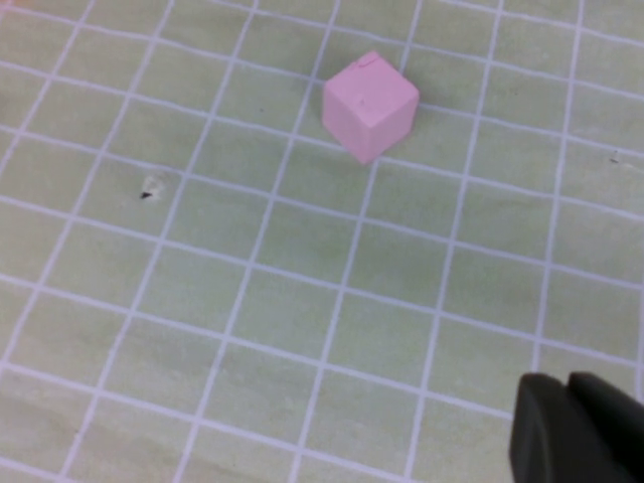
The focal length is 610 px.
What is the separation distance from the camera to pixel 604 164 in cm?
34.3

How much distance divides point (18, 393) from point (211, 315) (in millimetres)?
95

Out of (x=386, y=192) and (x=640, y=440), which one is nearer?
(x=640, y=440)

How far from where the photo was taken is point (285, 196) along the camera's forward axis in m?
0.33

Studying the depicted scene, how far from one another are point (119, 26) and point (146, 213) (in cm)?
12.6

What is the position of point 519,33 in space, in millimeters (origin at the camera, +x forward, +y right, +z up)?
(375, 122, 135)

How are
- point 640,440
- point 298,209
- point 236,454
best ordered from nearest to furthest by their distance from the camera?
1. point 640,440
2. point 236,454
3. point 298,209

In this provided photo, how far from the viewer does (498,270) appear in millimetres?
317

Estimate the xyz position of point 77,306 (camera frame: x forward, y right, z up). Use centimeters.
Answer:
(30.4, -12.0, -2.5)

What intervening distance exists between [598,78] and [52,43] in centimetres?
32.2

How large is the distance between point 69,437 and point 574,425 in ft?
0.81

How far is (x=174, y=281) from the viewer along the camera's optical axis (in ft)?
1.02

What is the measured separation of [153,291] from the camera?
12.12 inches

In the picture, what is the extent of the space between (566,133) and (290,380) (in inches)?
8.23

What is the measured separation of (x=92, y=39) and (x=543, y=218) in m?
0.28

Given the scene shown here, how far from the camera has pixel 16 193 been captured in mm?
326

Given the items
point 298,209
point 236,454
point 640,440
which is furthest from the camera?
point 298,209

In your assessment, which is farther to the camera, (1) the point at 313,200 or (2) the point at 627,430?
(1) the point at 313,200

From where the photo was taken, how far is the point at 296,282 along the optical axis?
1.023 ft

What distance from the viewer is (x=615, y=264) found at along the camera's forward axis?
32.0cm

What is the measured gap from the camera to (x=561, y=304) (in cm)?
31.1

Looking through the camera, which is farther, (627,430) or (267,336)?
(267,336)

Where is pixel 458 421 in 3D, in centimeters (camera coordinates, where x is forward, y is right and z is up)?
(28.9, 6.5, -7.8)
